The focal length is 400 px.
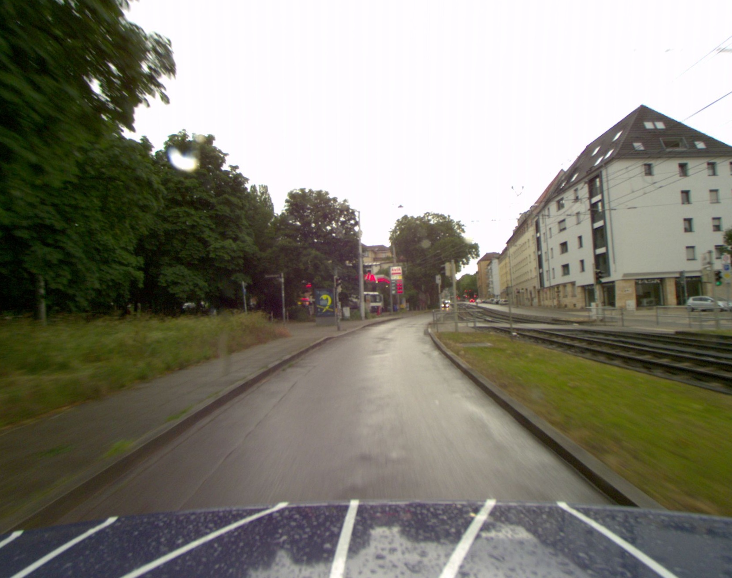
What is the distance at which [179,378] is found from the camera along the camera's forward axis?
8.55 metres

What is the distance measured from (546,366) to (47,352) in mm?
9955

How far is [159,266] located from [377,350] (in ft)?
84.3

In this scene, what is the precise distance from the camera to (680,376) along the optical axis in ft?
30.8

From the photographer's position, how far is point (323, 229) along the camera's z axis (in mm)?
38924

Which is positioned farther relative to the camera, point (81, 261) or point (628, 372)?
point (81, 261)

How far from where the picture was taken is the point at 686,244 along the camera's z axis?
44.4 metres

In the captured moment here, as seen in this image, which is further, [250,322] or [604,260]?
[604,260]

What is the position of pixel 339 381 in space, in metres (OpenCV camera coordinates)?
(-0.59, 1.97, 8.52)

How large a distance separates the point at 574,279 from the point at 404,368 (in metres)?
51.8

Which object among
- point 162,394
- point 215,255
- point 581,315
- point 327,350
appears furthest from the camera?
point 581,315

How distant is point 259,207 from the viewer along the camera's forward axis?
47.5 m

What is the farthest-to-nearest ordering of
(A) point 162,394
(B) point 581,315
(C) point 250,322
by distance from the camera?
(B) point 581,315 → (C) point 250,322 → (A) point 162,394

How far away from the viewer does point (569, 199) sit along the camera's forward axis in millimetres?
55195

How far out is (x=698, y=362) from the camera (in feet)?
33.6

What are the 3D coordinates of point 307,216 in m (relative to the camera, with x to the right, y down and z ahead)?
(-5.80, -7.11, 39.64)

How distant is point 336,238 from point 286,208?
5.70 m

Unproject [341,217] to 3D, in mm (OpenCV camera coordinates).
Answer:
(-2696, -7436, 42600)

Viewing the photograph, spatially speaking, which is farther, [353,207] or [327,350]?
[353,207]

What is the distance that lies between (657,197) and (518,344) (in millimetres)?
40425

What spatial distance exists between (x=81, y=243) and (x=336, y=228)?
2550cm

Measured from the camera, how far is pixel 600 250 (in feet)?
158

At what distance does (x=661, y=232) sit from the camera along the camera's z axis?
44219 millimetres
